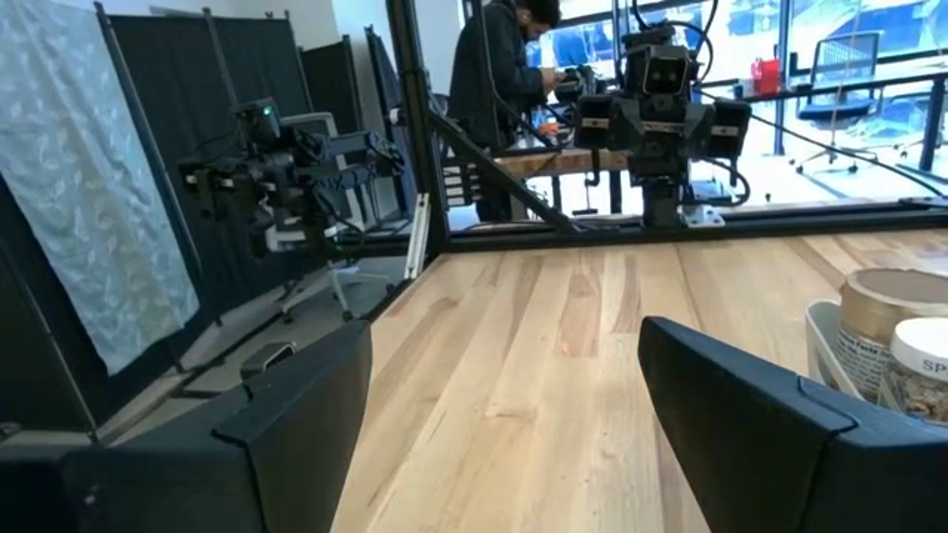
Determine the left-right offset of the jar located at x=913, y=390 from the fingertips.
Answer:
19 centimetres right.
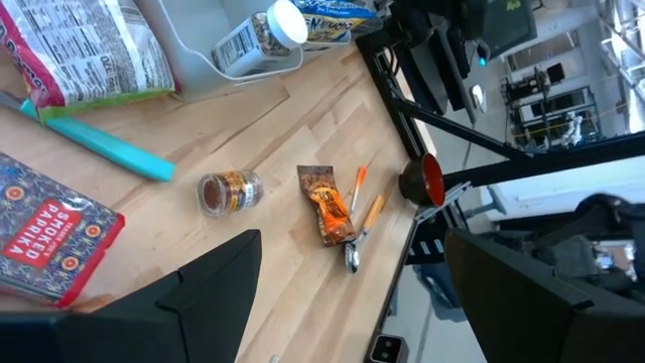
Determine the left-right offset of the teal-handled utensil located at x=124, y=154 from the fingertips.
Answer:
18 centimetres left.
